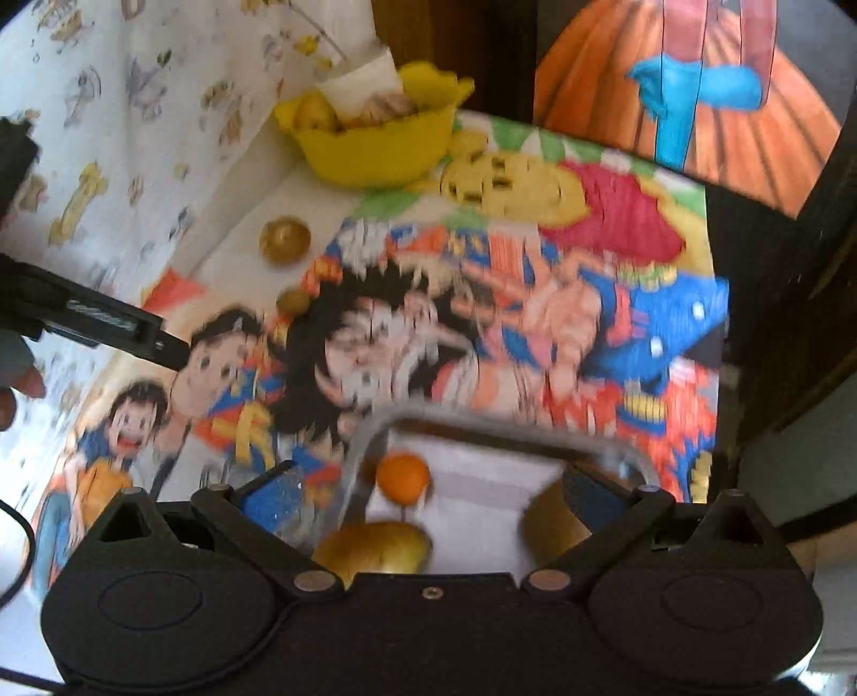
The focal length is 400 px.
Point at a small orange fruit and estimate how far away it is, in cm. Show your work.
Pixel: (403, 478)
Opposite edges: (382, 459), (424, 496)
Span in the image = √((424 - 382)² + (496 - 459)²) = 56 px
Real span ≈ 3.3 cm
Depth = focal length · real span / span in the image = 400 · 3.3 / 56 = 23.6 cm
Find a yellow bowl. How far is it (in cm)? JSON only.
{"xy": [375, 145], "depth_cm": 32.7}
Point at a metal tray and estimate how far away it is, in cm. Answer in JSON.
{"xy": [482, 423], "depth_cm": 25.0}
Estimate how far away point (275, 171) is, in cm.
41.9
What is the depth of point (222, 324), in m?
0.324
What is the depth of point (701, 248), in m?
0.335
